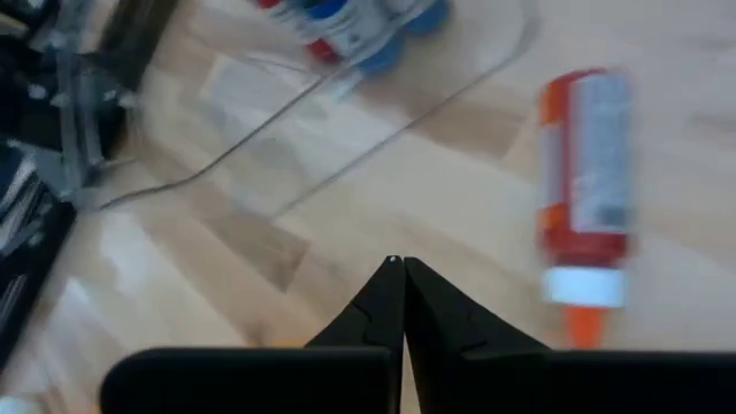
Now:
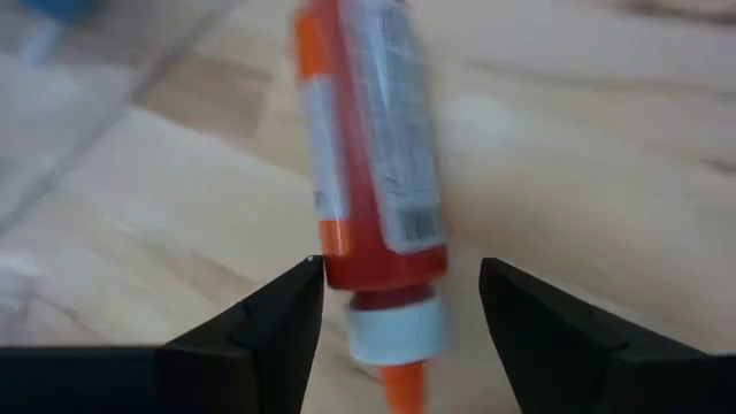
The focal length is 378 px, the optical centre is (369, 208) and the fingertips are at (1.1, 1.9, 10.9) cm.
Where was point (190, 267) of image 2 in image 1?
[429, 239]
